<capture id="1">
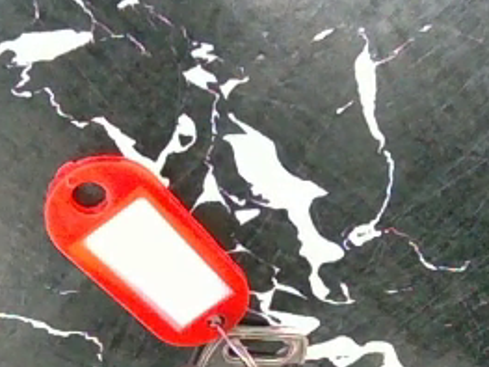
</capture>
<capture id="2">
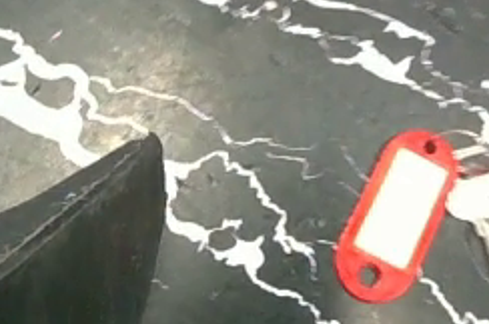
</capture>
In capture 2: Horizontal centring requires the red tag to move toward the left.
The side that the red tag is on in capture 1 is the left.
